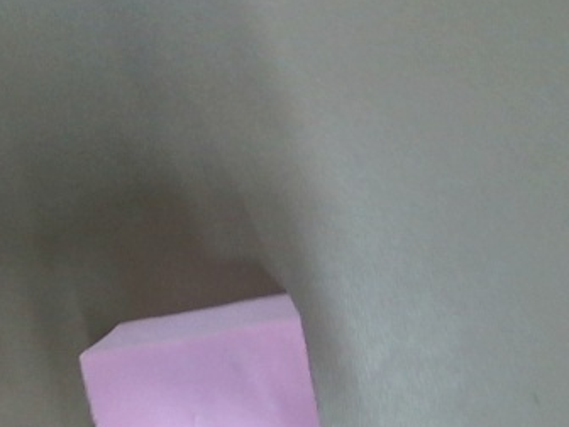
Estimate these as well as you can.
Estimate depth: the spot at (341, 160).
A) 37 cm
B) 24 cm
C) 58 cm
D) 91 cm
B)
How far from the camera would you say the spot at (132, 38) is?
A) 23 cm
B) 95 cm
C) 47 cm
A)
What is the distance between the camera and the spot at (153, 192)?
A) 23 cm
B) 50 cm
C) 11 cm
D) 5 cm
A)
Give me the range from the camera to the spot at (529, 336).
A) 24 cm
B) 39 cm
A)
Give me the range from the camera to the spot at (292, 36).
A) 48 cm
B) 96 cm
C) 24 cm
C)
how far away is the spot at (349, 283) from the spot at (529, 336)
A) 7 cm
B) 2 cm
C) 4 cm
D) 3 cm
A)
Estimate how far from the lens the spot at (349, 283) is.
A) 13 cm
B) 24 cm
B)
